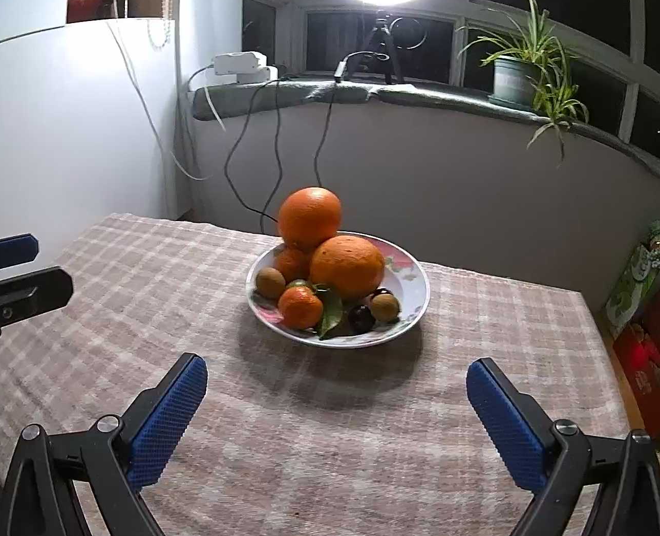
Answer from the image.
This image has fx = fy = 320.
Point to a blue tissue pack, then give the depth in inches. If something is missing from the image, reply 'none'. none
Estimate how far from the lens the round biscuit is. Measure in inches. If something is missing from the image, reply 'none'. none
